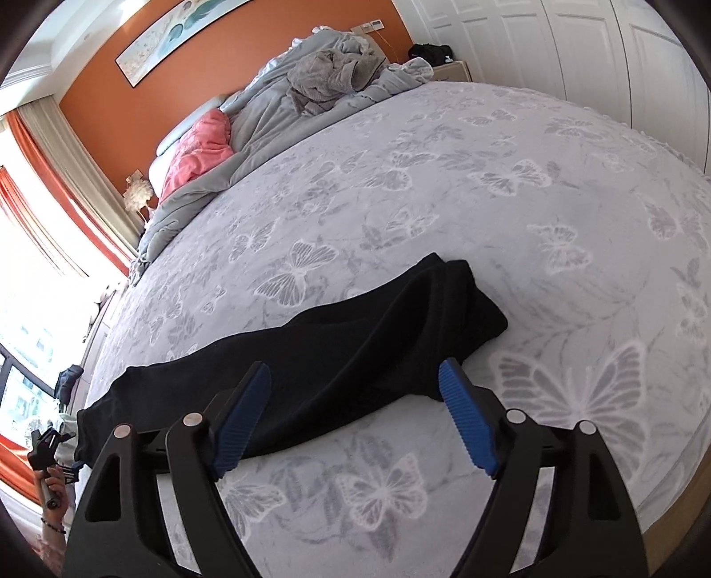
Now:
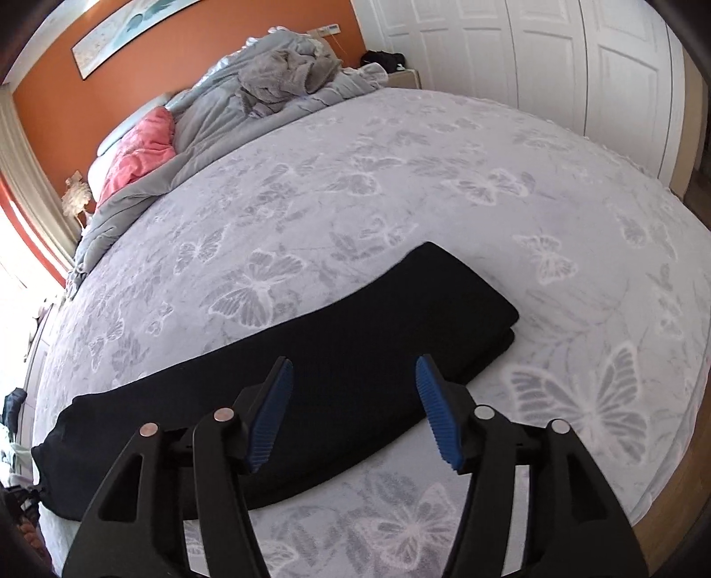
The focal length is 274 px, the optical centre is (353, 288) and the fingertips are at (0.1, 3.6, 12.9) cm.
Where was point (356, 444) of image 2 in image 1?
[348, 406]
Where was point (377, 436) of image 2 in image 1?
[367, 401]
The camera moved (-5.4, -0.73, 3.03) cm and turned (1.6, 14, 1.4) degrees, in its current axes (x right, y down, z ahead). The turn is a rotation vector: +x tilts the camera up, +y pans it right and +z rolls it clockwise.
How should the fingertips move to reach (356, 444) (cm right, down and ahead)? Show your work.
In image 1: (348, 406)
Lens distortion: significant, but it mostly cancels in the depth
Corrected for the turn = (348, 406) rotated by (-1.6, -14, -1.4) degrees = (282, 420)
Parallax in x = 282 − 356 = -74 px
Pixels from centre = 282 − 353 = -71 px
Depth = (focal length × move right − pixels from centre × move ahead) ÷ parallax = (274 × (-5.4) − (-71) × 3.03) ÷ (-74) = (-1479.6 − (-215.13)) ÷ (-74) = -1264.47 ÷ (-74) = 17.1 cm
Right of the camera ≈ 0.2 cm
Down from the camera ≈ 11.1 cm
Offset = (right, down, depth) − fingertips = (0.2, 11.1, 17.1) − (0.1, 3.6, 12.9) = (0.1, 7.5, 4.2) cm
Between the fingers? no
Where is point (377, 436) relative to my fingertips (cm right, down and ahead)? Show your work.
In image 1: (367, 401)
Lens distortion: significant, but it mostly cancels in the depth
Corrected for the turn = (367, 401) rotated by (-1.6, -14, -1.4) degrees = (302, 412)
Parallax in x = 302 − 377 = -75 px
Pixels from centre = 302 − 353 = -51 px
Depth = (focal length × move right − pixels from centre × move ahead) ÷ parallax = (274 × (-5.4) − (-51) × 3.03) ÷ (-75) = (-1479.6 − (-154.53)) ÷ (-75) = -1325.07 ÷ (-75) = 17.7 cm
Right of the camera ≈ 1.8 cm
Down from the camera ≈ 10.8 cm
Offset = (right, down, depth) − fingertips = (1.8, 10.8, 17.7) − (0.1, 3.6, 12.9) = (1.7, 7.2, 4.8) cm
Between the fingers? no
